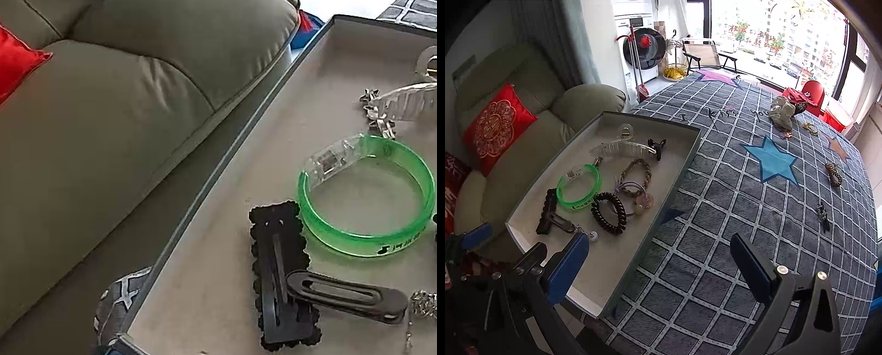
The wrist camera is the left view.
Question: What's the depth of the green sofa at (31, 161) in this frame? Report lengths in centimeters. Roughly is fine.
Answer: 47 centimeters

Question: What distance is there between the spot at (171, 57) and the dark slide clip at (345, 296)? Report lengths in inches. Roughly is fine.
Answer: 17 inches

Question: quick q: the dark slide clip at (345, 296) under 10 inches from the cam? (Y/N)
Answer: Y

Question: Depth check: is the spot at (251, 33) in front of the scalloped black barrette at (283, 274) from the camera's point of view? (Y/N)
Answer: N

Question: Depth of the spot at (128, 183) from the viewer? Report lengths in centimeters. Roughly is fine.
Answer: 48 centimeters

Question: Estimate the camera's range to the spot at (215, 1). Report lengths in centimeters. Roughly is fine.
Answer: 55 centimeters

